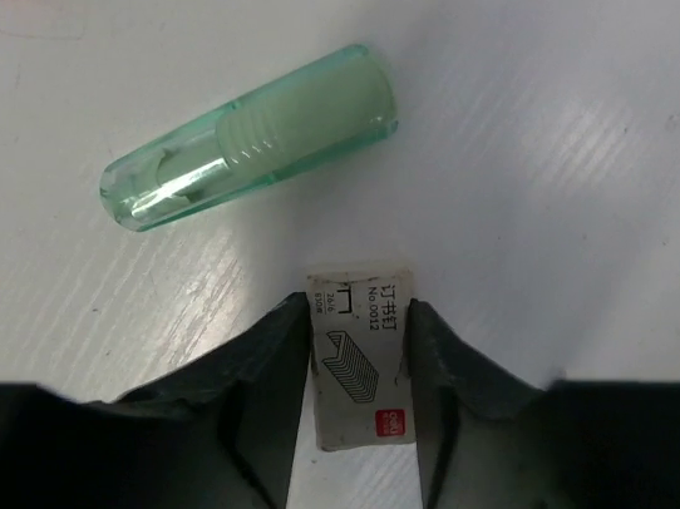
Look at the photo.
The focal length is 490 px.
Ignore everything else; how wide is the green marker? about 2.4 cm
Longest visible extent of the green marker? about 8.6 cm
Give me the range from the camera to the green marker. about 13.3 cm
